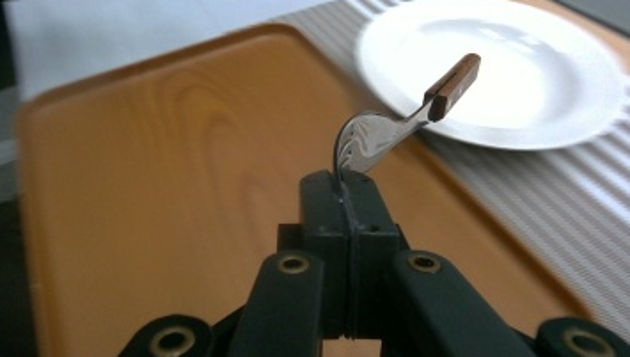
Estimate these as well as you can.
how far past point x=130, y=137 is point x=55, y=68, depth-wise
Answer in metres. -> 0.060
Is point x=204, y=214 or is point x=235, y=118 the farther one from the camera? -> point x=235, y=118
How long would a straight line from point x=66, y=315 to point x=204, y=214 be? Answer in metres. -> 0.098
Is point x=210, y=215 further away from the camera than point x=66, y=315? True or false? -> true
